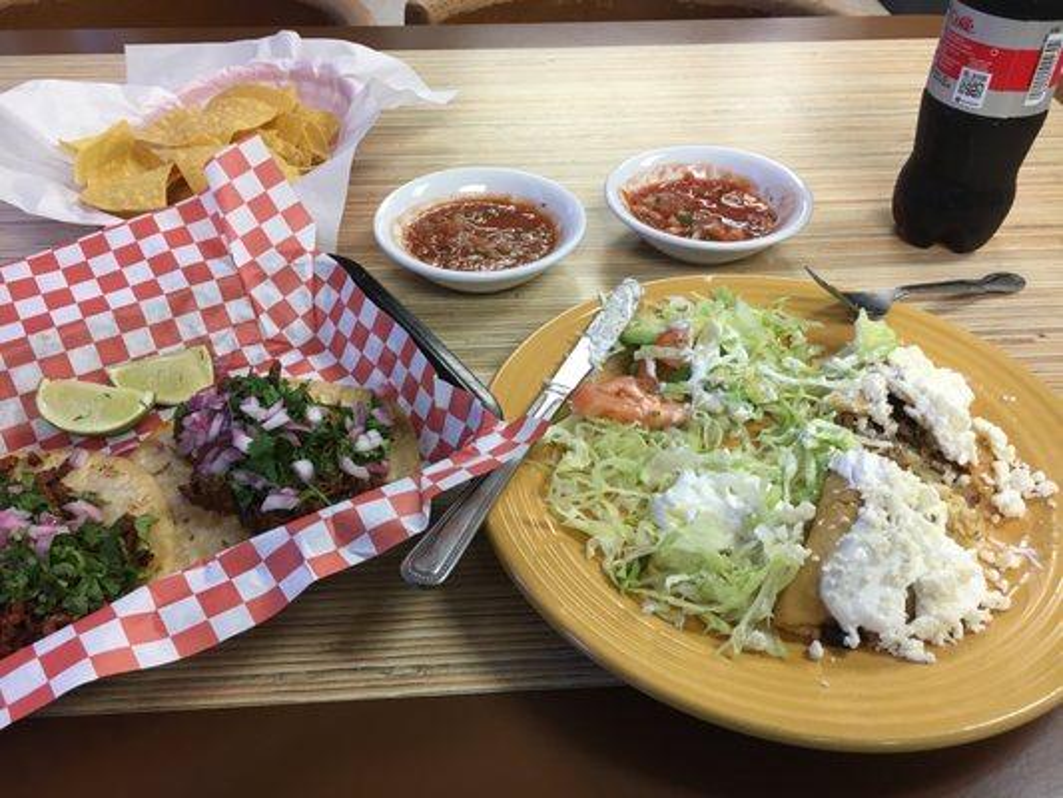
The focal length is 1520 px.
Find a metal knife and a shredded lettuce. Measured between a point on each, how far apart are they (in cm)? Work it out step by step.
Metal knife: pixel (545, 405), depth ≈ 73.5 cm
Shredded lettuce: pixel (718, 437), depth ≈ 74.5 cm
Offset across the image ≈ 8.7 cm
Depth offset = 74.5 − 73.5 = 1.0 cm
Straight-line distance = √(offset across the image² + depth offset²) = √(8.7² + 1.0²) = 8.8 cm
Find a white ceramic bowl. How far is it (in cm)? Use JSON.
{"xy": [473, 188], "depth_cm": 92.2}
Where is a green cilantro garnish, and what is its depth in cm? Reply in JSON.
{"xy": [292, 443], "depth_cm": 69.9}
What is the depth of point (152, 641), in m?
0.619
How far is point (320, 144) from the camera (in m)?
0.948
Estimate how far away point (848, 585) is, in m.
0.638
